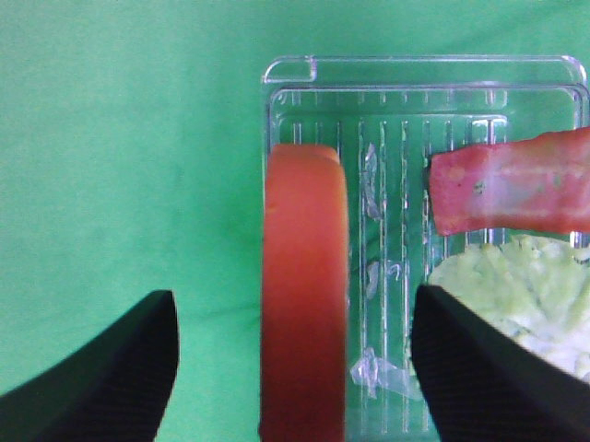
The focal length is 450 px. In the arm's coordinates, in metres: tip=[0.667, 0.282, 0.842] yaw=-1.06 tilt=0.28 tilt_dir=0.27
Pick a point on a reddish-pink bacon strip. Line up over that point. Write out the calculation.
Reddish-pink bacon strip: pixel (516, 189)
Going straight down, the gripper lands at: (292, 320)
Error right in the picture ≈ 0.114 m
Error up in the picture ≈ 0.030 m
Picture right, in the arm's axes = (cos(yaw), sin(yaw)) = (cos(-1.06), sin(-1.06)) = (0.489, -0.872)
Picture up, in the arm's axes = (-sin(yaw), cos(yaw)) = (0.872, 0.489)
Move = error right × picture right + error up × picture up = 0.114 × (0.489, -0.872) + 0.030 × (0.872, 0.489) = (0.082, -0.085) m
Target = tip + move = (0.667, 0.282) + (0.082, -0.085) = (0.749, 0.197) m
Length of the move = √(0.082² + (-0.085)²) = 0.118 m
Lined up already (within 0.02 m)? 0.118 ≥ 0.02, so no
